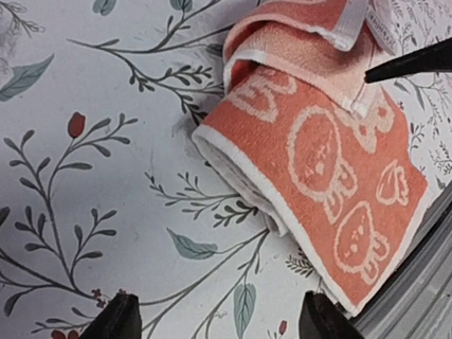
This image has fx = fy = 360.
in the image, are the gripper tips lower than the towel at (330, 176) yes
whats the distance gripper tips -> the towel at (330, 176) 0.116 metres
